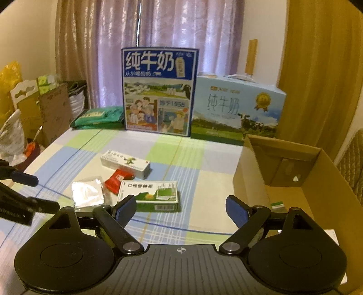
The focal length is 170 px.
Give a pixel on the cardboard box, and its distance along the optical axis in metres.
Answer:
(295, 177), 0.340 metres

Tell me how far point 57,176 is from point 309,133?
3.009 ft

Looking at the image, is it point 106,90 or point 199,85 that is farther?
point 106,90

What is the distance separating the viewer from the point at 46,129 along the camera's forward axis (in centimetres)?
84.7

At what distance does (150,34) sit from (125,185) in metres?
1.277

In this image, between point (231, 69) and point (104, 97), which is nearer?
point (231, 69)

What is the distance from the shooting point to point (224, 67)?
1.143 meters

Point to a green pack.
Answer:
(99, 117)

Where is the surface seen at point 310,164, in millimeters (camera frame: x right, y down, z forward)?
(312, 23, 310)

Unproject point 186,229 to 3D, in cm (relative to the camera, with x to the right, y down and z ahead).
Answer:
(1.2, 13.3, 27.7)

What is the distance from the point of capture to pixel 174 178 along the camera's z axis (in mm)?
381

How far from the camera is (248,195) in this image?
0.252m

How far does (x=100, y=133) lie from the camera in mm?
519

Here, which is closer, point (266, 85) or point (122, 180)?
point (122, 180)

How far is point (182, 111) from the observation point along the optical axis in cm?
48.2

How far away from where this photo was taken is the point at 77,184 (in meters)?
0.287

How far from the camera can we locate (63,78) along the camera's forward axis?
1298mm

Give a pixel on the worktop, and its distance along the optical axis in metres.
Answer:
(204,163), 0.431 metres

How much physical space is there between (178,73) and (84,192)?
372 mm

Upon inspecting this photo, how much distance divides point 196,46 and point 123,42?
58.6cm
